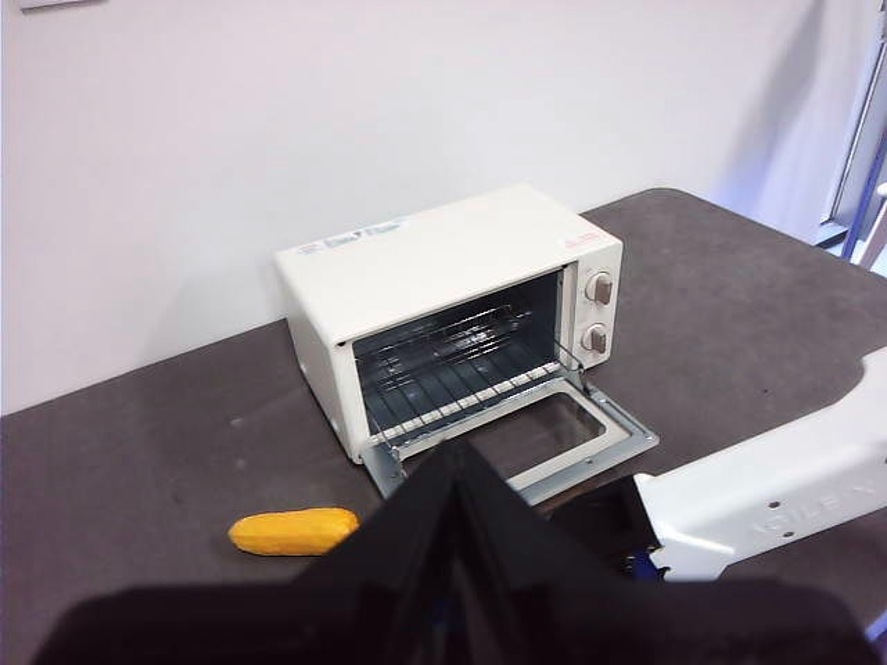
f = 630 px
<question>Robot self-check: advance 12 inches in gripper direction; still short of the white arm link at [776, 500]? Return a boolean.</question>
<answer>False</answer>
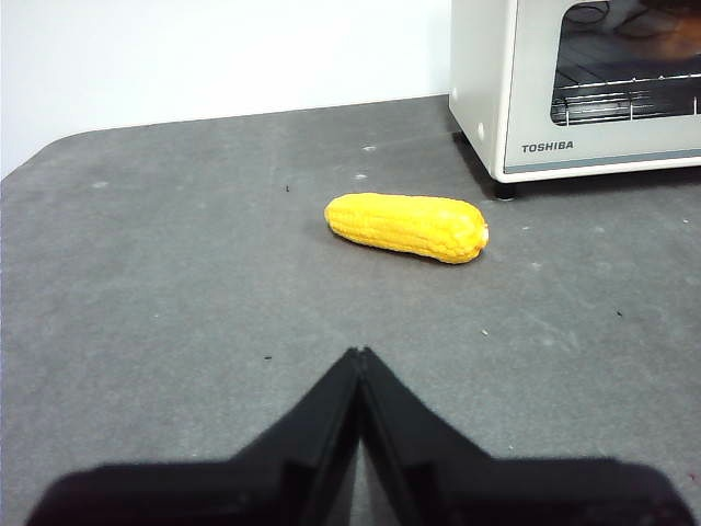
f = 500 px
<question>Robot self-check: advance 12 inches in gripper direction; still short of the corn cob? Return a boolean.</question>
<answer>False</answer>
